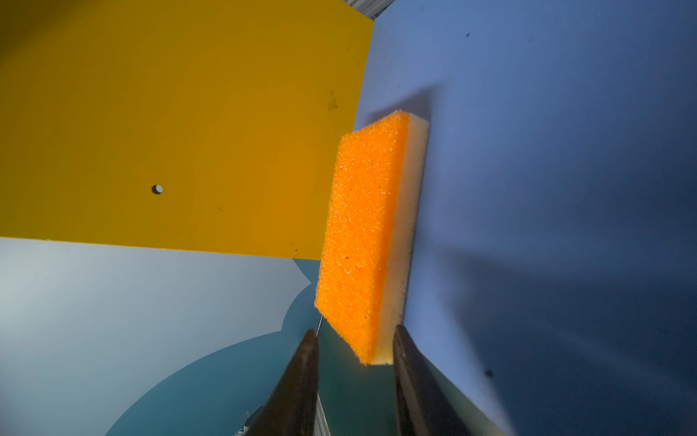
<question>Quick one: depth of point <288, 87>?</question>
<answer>~18.7 centimetres.</answer>
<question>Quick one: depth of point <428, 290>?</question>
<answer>~11.5 centimetres.</answer>
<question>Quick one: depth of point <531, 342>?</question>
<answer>~7.6 centimetres.</answer>
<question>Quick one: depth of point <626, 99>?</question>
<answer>~6.6 centimetres.</answer>
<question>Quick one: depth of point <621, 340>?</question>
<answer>~6.0 centimetres.</answer>
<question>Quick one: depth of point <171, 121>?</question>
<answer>~15.6 centimetres.</answer>
